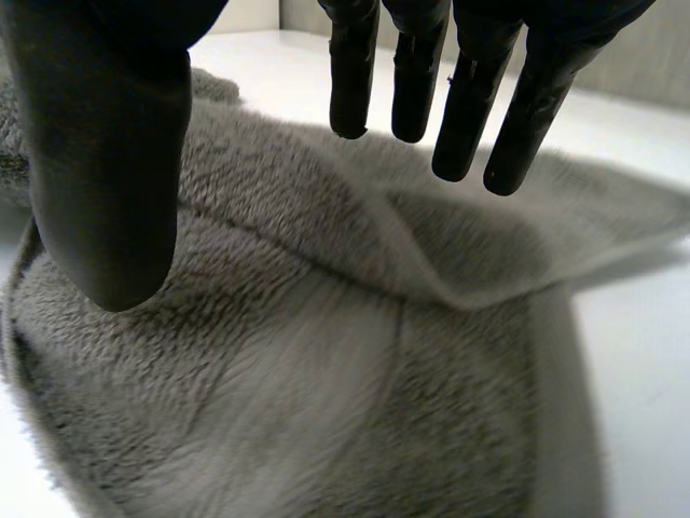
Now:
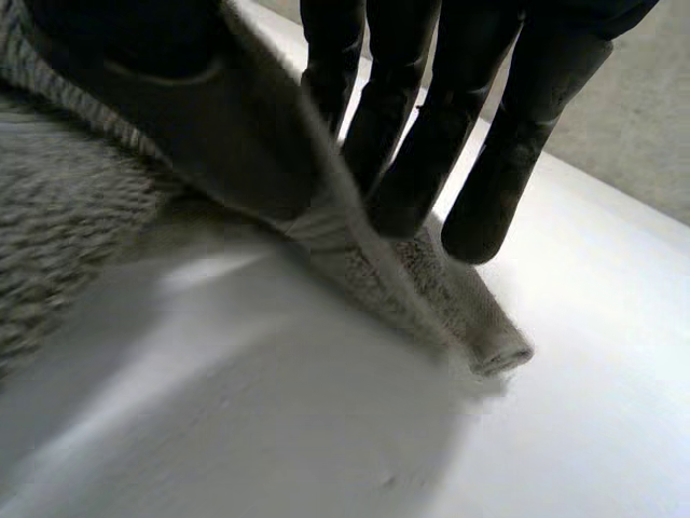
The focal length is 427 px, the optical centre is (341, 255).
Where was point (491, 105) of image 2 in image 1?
[674, 91]
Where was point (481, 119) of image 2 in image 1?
[664, 110]
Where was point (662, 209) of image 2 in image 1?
out of view
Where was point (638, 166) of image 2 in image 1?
out of view
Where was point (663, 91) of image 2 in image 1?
out of view
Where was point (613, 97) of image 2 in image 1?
out of view
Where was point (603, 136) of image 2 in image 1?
out of view
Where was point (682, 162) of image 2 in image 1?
out of view
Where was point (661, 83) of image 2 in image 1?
out of view
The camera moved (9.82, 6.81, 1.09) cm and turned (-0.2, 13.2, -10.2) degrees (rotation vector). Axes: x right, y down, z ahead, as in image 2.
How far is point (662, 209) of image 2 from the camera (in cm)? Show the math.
Same point in image 1: out of view, so can't triangulate
Depth ≈ 50.0 cm
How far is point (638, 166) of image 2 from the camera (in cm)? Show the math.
Same point in image 1: out of view, so can't triangulate
Depth ≈ 50.1 cm
